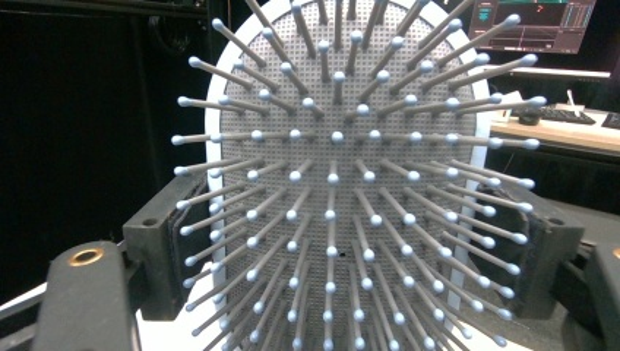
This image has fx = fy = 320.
The camera is separated from pixel (170,50) by 119 cm.
A straight line from pixel (152,89) to pixel (170,50) would be 17 cm long.
From the camera's viewpoint, the farther of pixel (15,165) and pixel (563,113) is pixel (563,113).
Along the camera's viewing axis, pixel (509,34) is 118 cm out.
From where the picture was taken, pixel (193,75) is about 131 cm away.
Of pixel (34,68) and pixel (152,89), the camera is closer to pixel (34,68).
